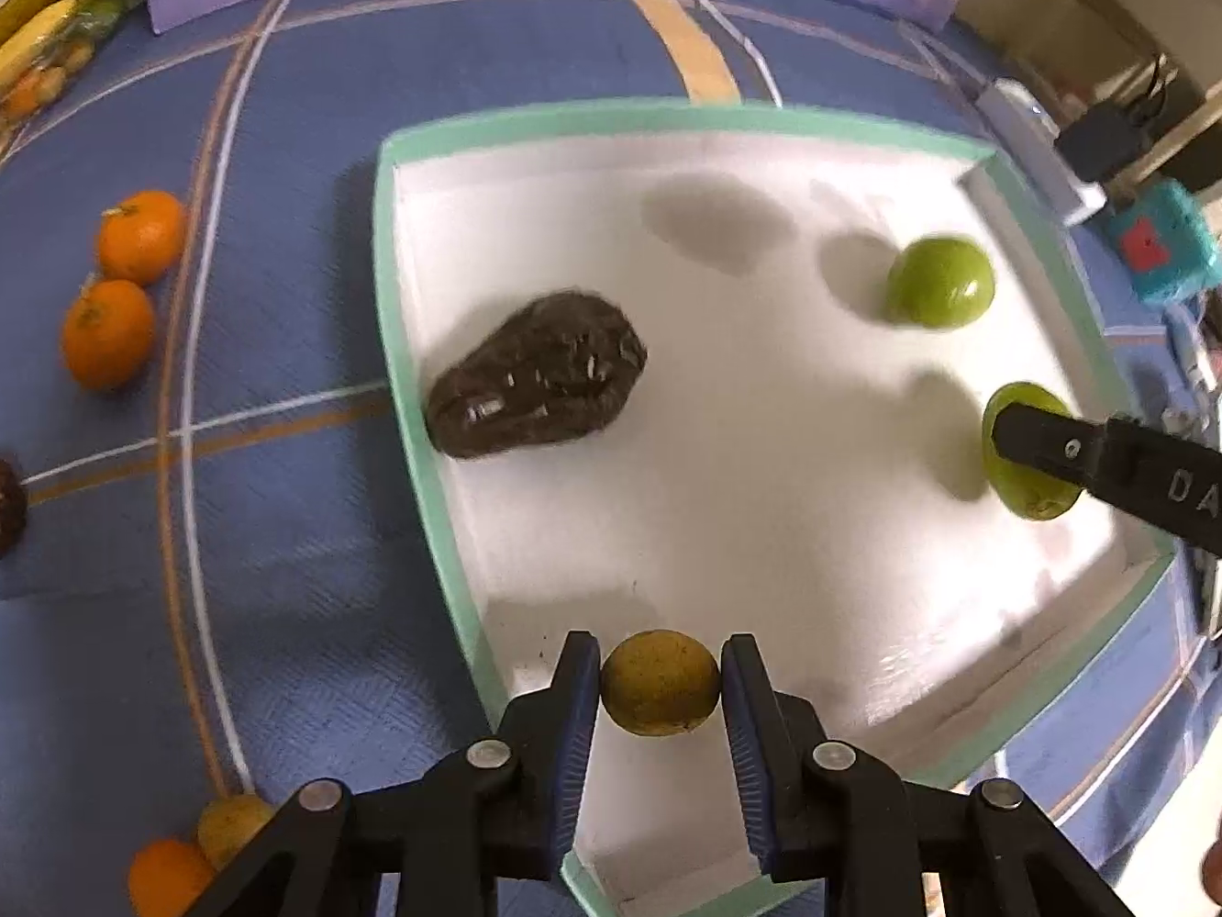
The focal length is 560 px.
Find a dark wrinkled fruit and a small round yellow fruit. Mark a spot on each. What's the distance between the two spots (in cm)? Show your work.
Dark wrinkled fruit: at (554, 373), depth ≈ 12.5 cm
Small round yellow fruit: at (661, 679), depth ≈ 11.0 cm
Offset across the image ≈ 6.9 cm
Depth offset = 12.5 - 11.0 = 1.5 cm
Total distance = sqrt(offset across the image^2 + depth offset^2) = sqrt(6.9^2 + 1.5^2) = 7.1 cm
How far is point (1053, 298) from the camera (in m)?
0.219
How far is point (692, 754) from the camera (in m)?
0.139
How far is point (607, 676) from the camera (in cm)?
11.4
